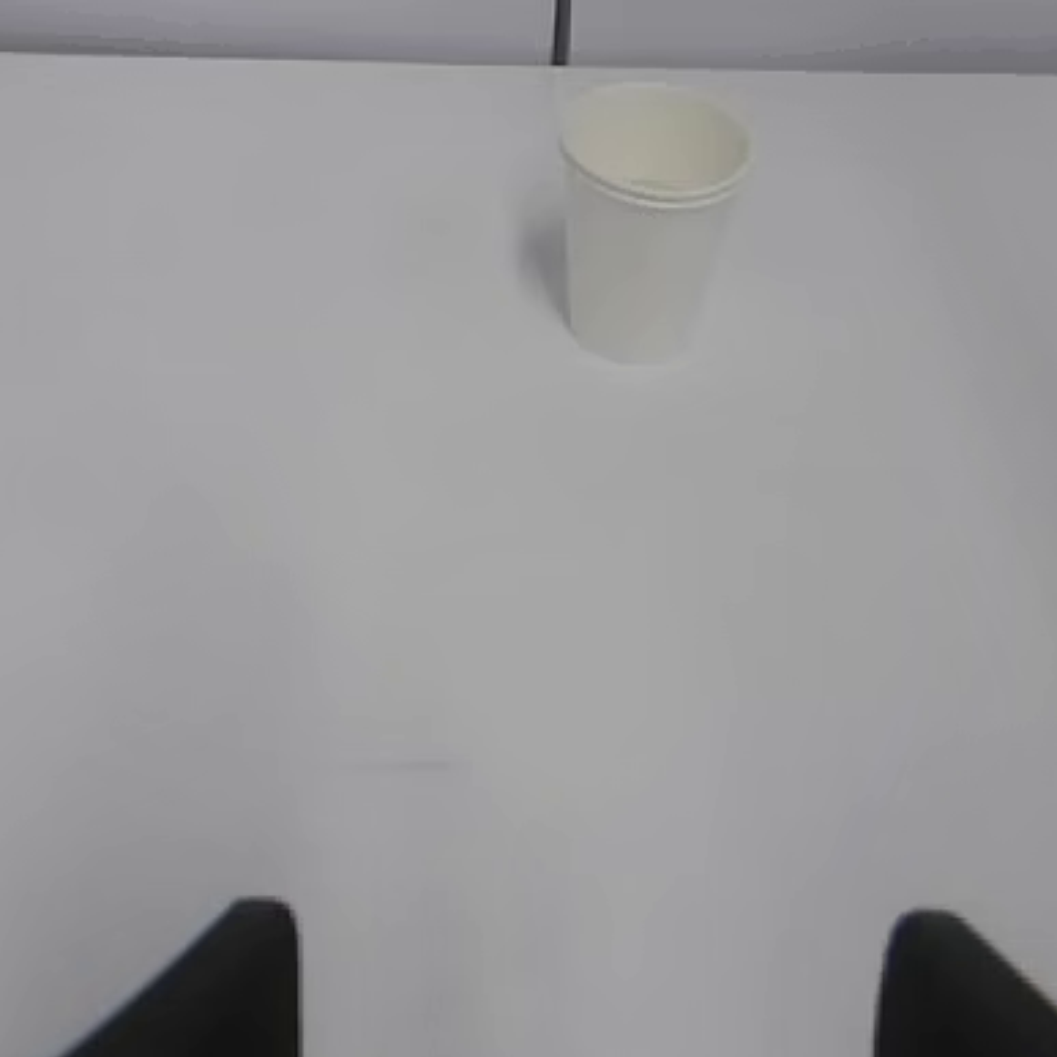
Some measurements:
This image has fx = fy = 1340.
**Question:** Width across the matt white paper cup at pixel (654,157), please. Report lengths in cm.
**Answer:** 5.9

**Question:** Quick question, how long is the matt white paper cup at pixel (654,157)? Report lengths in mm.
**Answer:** 103

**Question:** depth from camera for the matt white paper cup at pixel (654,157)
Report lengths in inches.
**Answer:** 20.8

